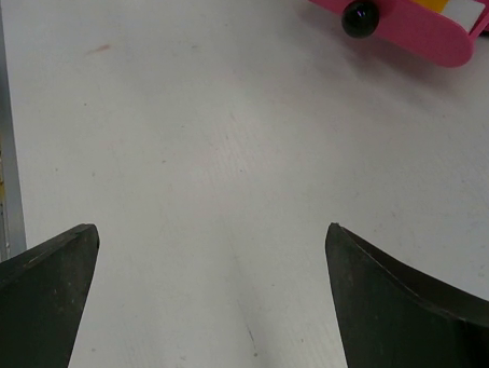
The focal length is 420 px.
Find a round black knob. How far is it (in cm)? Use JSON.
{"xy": [361, 15], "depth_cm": 33.9}
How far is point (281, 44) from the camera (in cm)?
44.2
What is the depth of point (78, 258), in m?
0.132
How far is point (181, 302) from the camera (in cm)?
32.5
